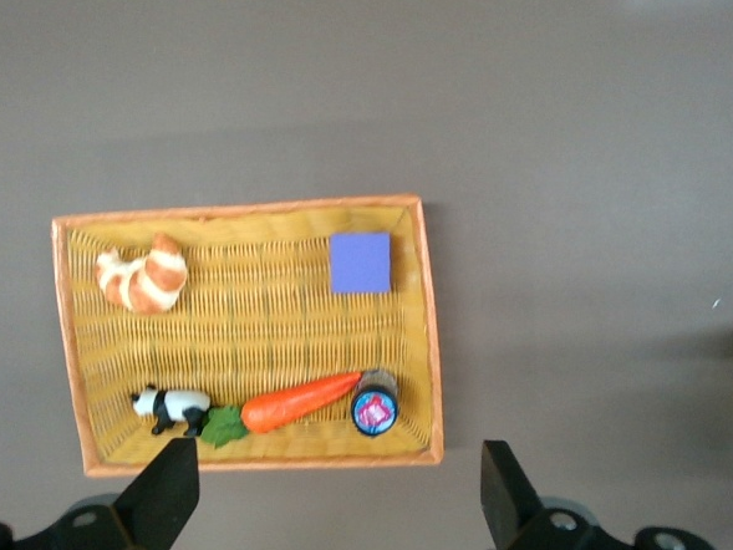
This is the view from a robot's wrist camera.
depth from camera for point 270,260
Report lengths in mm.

561

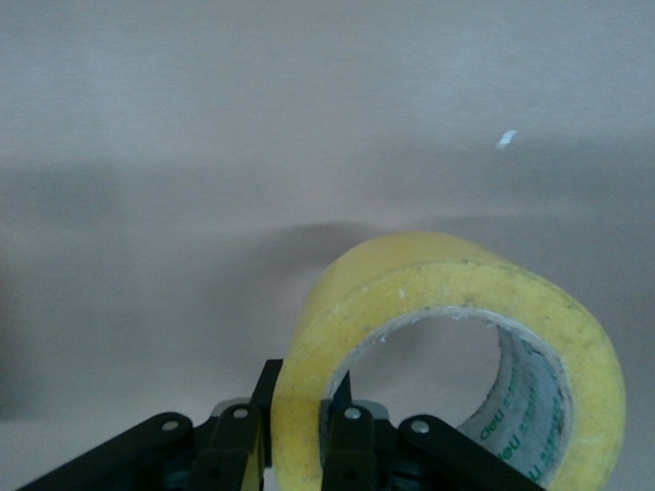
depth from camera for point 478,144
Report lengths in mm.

208

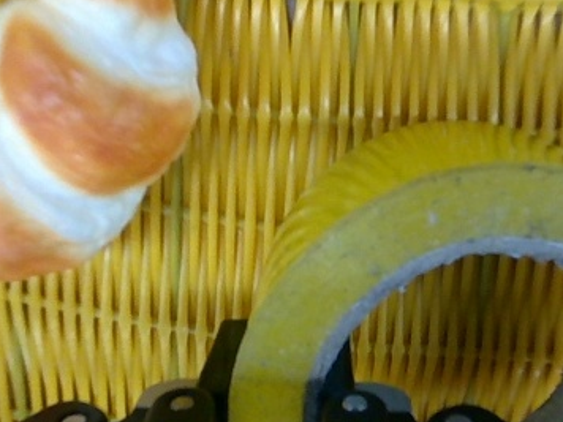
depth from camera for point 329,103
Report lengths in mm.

169

